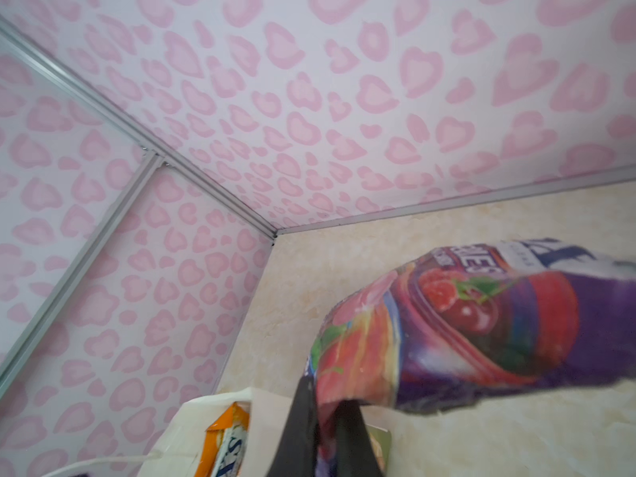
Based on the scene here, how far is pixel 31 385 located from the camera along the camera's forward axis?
54.0 centimetres

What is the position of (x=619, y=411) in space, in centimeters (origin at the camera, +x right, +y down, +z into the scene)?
(30.0, 16.0, 25.9)

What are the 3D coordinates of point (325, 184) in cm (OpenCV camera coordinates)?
(1.8, -11.8, 63.0)

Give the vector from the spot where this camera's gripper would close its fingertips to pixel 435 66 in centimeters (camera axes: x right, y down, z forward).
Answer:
(15.1, -26.1, 25.1)

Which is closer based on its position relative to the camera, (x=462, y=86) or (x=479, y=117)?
(x=462, y=86)

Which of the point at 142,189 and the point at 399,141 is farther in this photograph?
the point at 142,189

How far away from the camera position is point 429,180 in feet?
1.67

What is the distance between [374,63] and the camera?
0.37 metres

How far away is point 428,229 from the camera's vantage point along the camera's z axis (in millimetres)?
505

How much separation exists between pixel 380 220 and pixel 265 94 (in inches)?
13.22

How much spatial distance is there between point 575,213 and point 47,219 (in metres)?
0.95

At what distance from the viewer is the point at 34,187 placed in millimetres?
558

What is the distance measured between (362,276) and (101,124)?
2.275 ft

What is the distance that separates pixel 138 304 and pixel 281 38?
648mm

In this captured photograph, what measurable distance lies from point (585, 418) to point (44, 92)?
1.02 m

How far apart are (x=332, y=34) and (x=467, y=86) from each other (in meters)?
0.19

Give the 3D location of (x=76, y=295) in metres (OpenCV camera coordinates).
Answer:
(-0.532, 0.118, 0.594)

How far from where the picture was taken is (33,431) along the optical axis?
1.765 ft

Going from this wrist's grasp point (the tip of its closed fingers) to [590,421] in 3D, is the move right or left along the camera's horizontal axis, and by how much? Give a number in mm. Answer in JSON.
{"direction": "right", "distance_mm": 278}

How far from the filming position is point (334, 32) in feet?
1.17

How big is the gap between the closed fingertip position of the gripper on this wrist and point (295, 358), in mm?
517

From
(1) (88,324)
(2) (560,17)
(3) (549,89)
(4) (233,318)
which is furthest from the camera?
(4) (233,318)

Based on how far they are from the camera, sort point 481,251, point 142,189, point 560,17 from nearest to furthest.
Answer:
point 481,251, point 560,17, point 142,189

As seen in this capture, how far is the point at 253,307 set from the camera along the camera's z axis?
0.77 m

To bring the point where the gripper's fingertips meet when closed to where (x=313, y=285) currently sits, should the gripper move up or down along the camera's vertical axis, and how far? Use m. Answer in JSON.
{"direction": "down", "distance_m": 0.055}

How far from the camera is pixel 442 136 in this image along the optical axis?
42.5 cm
